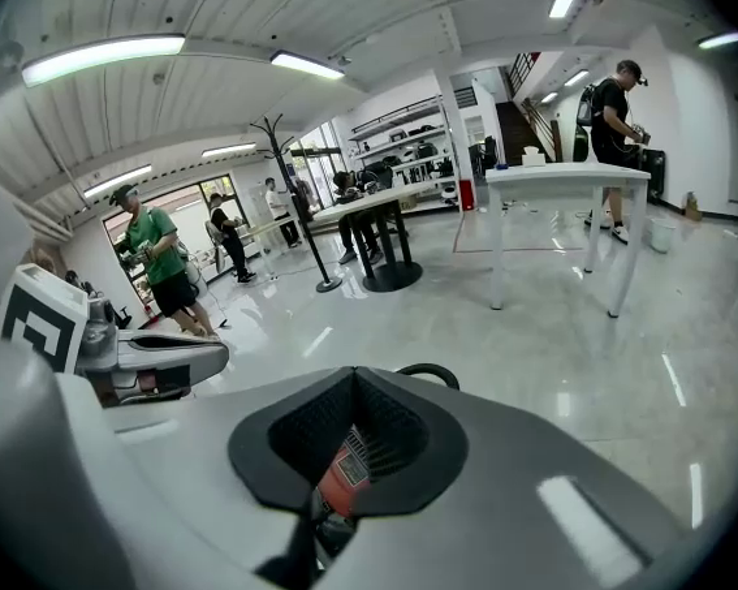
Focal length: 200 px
[INFO] depth at pixel (417, 209): 315 centimeters
[INFO] distance from camera to pixel (539, 236): 154 centimeters
[INFO] pixel (323, 319) compared to pixel (457, 164), nearer: pixel (323, 319)
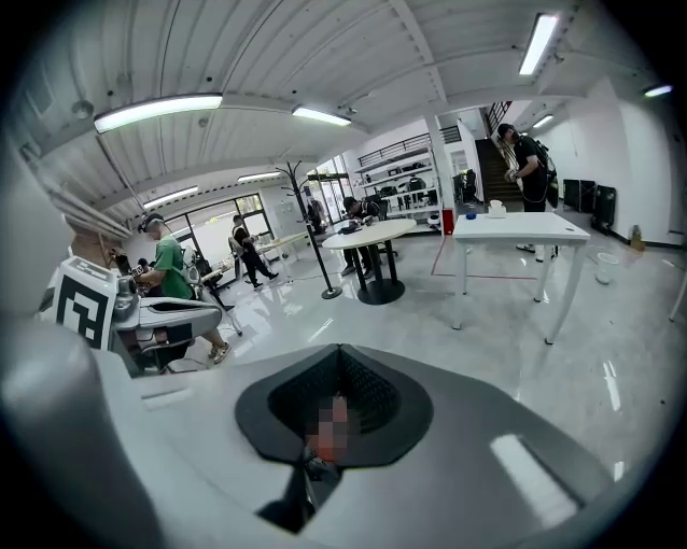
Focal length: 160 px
[INFO] depth at pixel (416, 356): 98 centimeters
[INFO] distance from camera to pixel (286, 296): 246 centimeters
[INFO] pixel (389, 280) compared to pixel (473, 347), nearer: pixel (473, 347)
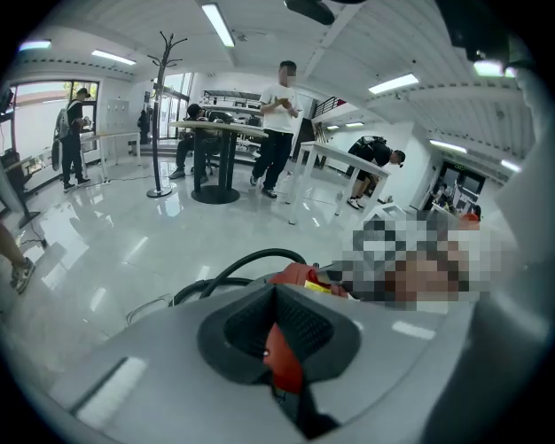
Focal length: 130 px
[INFO] depth at pixel (300, 277): 27 centimeters
[INFO] distance from camera to pixel (165, 262): 60 centimeters
[INFO] pixel (321, 133) compared to pixel (232, 109), nearer: pixel (232, 109)
